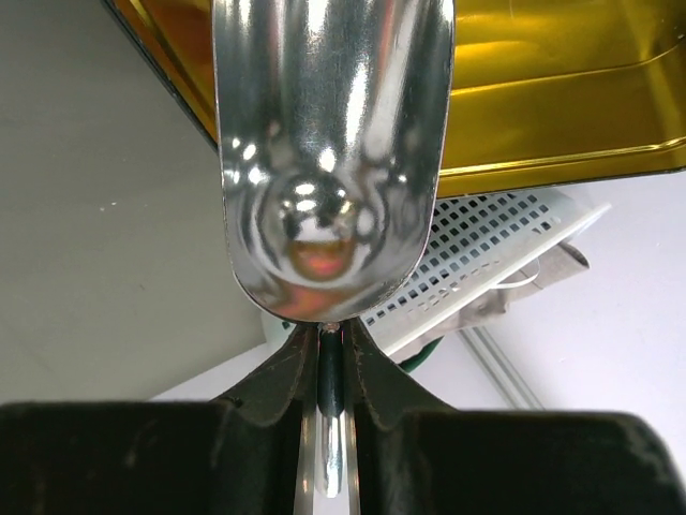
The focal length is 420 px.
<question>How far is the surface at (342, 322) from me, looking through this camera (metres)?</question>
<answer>0.124 m</answer>
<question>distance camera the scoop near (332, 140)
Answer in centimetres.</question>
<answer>10.1 cm</answer>
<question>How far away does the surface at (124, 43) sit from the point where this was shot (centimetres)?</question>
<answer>12.6 cm</answer>
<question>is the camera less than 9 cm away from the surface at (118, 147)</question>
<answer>no</answer>
